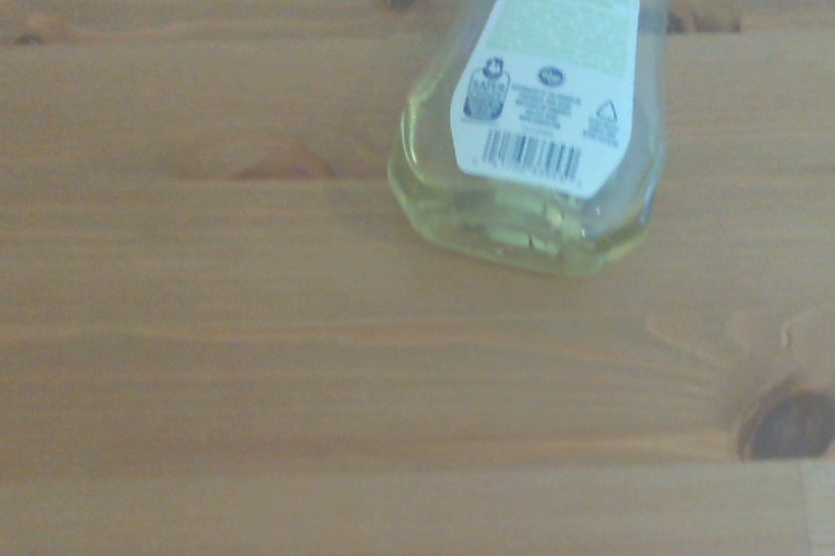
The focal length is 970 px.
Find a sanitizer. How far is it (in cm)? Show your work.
Position in the image: (524, 164)
Endpoints: (401, 120), (664, 129)
Apparent size = √((664 - 401)² + (129 - 120)²) = 263 px
Real size ≈ 7.4 cm
Distance = focal length · real size / apparent size = 970 · 7.4 / 263 = 27.3 cm
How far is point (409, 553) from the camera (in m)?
0.273
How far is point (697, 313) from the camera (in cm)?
29.2
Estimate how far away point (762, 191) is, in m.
0.301
